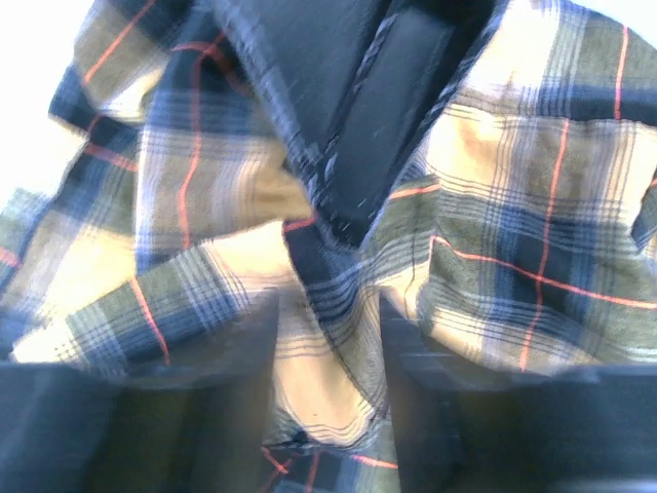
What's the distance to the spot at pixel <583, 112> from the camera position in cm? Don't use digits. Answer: twenty-two centimetres
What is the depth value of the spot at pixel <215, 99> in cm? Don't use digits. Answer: seventeen centimetres
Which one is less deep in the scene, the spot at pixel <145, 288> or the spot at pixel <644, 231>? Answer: the spot at pixel <145, 288>
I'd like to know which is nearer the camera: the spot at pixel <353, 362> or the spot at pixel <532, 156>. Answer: the spot at pixel <353, 362>
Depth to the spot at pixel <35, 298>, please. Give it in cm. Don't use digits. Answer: twenty centimetres
